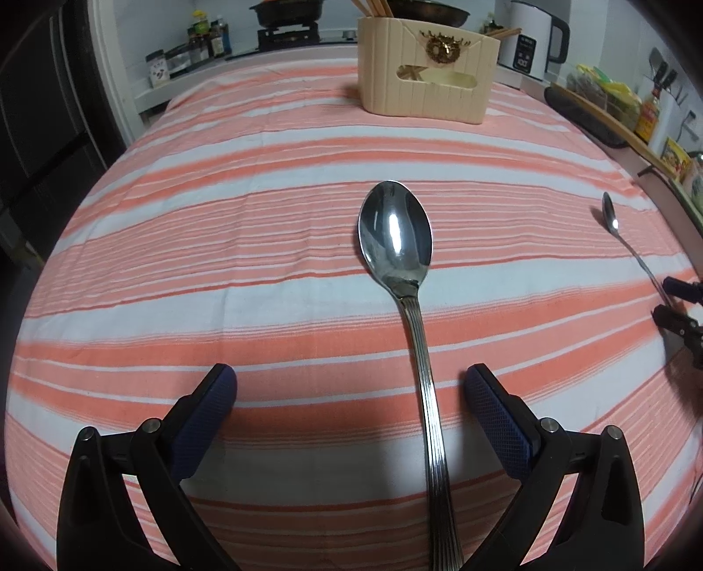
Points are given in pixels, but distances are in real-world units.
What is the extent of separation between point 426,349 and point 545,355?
6.5 centimetres

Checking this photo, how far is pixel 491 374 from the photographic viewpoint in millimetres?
89

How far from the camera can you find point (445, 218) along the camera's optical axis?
156mm

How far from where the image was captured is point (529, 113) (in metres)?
0.317

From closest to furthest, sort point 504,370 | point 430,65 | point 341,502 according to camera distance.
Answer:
1. point 341,502
2. point 504,370
3. point 430,65

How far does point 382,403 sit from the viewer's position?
0.325 feet

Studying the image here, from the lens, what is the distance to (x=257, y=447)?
88mm

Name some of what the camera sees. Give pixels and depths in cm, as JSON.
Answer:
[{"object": "ribbed-handle spoon", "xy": [395, 237], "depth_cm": 13.1}, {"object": "striped tablecloth", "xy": [219, 245], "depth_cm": 14.5}]

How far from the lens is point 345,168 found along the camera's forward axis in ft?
0.608

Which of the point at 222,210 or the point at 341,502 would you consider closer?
the point at 341,502

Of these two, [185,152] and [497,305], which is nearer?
[497,305]

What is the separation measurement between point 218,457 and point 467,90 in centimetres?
36.9

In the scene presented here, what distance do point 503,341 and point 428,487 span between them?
7.3 centimetres

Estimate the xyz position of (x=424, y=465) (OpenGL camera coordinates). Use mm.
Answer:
(28, -66, -84)

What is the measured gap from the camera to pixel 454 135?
0.228 m

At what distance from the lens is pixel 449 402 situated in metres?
0.098

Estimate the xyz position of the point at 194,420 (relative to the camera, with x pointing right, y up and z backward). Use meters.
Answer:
(-0.049, -0.041, -0.068)

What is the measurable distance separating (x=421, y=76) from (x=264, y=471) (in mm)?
341
